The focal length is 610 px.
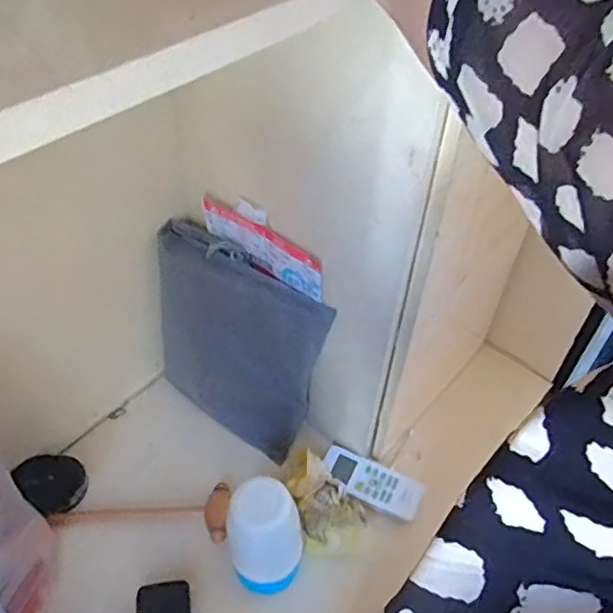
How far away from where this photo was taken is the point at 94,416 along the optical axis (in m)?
0.844

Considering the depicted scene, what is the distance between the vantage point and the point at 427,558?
8.96 inches

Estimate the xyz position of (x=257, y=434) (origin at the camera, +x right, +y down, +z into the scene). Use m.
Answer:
(-0.067, 0.174, 0.828)

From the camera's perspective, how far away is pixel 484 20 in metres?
0.209

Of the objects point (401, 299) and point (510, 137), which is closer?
point (510, 137)

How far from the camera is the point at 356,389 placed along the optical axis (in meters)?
0.723

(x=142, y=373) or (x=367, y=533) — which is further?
(x=142, y=373)

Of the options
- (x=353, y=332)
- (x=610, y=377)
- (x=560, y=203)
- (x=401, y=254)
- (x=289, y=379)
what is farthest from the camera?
(x=289, y=379)

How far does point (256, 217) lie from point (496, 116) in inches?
17.88

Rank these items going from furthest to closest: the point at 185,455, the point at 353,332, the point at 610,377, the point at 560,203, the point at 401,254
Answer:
1. the point at 185,455
2. the point at 353,332
3. the point at 401,254
4. the point at 560,203
5. the point at 610,377

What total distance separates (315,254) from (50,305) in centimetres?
40.4

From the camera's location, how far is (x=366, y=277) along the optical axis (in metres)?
0.604

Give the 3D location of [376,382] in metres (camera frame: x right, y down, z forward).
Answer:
(0.081, 0.088, 0.701)

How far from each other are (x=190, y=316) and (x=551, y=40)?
614 mm

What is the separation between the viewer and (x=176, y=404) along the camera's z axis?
867 mm

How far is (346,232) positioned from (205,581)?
42.2cm

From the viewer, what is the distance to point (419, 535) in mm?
725

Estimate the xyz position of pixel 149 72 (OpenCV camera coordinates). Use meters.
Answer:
(-0.060, -0.089, 0.231)

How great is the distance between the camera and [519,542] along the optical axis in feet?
0.674

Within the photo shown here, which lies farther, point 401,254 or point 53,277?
point 53,277

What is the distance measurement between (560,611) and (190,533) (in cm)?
58.5

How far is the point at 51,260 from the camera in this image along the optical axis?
806mm

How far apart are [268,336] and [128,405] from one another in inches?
10.70
